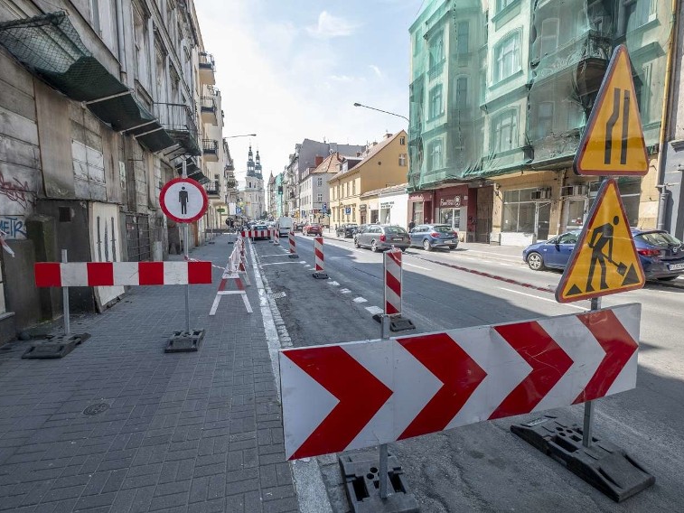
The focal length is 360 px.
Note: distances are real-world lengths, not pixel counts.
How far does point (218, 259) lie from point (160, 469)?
1524cm

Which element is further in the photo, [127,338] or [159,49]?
[159,49]

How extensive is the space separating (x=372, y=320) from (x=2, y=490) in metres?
5.16

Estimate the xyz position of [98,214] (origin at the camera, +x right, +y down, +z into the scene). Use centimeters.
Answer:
(-482, -83, 706)

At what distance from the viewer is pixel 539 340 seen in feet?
8.00

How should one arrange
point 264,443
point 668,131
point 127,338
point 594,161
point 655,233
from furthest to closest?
point 668,131 > point 655,233 > point 127,338 > point 264,443 > point 594,161

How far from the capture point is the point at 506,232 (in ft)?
74.5

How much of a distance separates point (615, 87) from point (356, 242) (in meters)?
21.2

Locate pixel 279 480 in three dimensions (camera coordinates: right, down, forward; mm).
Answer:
(-449, 1604, 2589)

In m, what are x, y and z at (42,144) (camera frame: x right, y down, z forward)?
(-5.31, -1.97, 6.30)

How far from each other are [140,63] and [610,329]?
15641 millimetres

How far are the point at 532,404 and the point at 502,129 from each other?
22.4m

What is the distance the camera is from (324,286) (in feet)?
33.0

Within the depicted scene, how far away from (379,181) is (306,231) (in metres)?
13.3

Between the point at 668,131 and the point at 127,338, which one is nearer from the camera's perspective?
the point at 127,338

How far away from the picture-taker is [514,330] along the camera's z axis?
2.35 m

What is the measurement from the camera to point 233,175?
216ft

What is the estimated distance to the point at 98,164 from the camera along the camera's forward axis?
8.77 metres

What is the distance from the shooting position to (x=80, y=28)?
764 centimetres

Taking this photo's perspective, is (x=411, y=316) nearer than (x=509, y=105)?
Yes

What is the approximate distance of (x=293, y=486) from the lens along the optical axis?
2.53 metres

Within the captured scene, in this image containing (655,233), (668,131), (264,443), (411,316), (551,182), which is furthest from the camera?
(551,182)

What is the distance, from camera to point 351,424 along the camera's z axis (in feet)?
6.81
